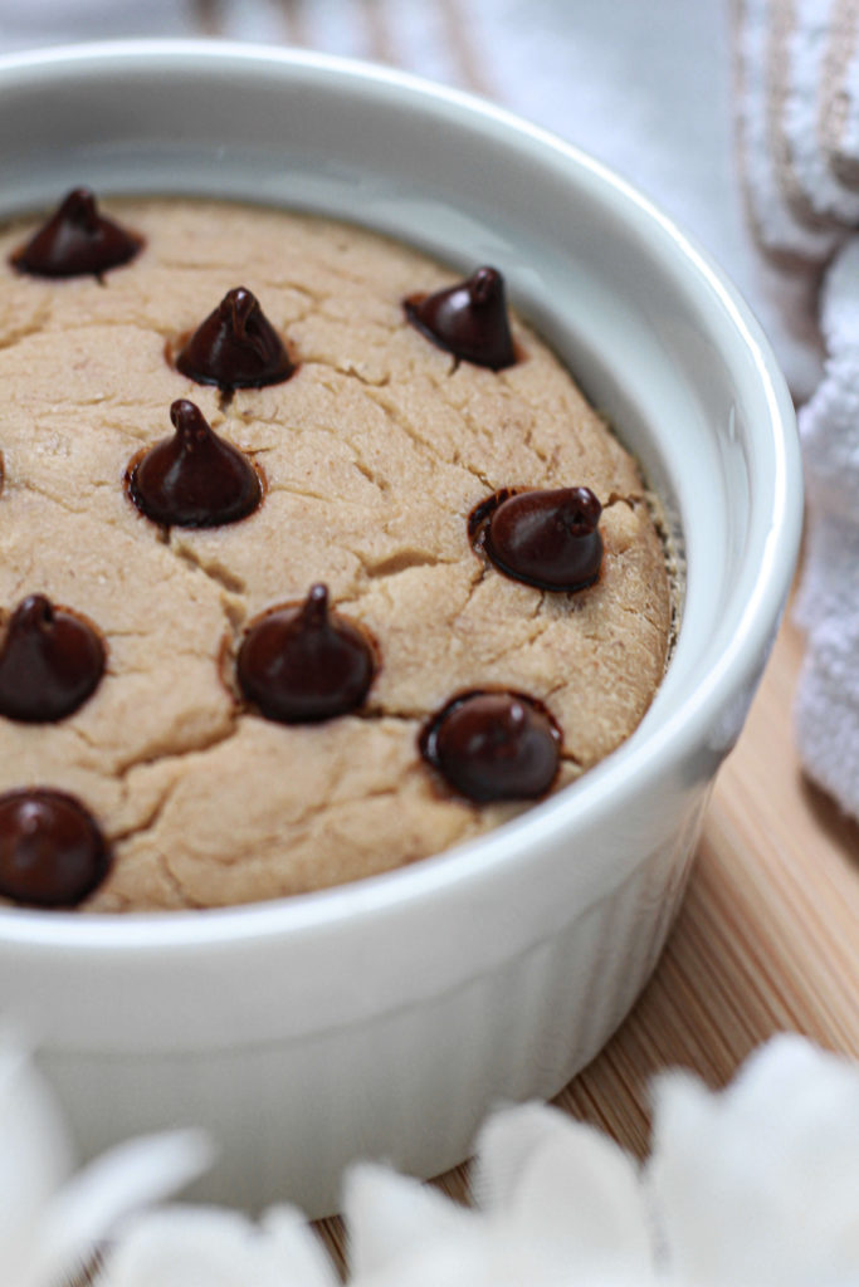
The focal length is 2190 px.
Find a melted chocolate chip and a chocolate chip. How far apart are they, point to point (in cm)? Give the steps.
Melted chocolate chip: at (493, 747), depth ≈ 15.6 cm
Chocolate chip: at (306, 661), depth ≈ 15.7 cm
Offset in the image plane ≈ 1.5 cm
Depth offset = 15.7 - 15.6 = 0.1 cm
Straight-line distance = √(offset in the image plane² + depth offset²) = √(1.5² + 0.1²) = 1.5 cm
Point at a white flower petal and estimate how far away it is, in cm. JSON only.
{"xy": [565, 1188], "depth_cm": 12.7}
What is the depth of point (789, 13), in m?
0.210
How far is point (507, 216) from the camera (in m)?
0.199
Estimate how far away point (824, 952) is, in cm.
18.4
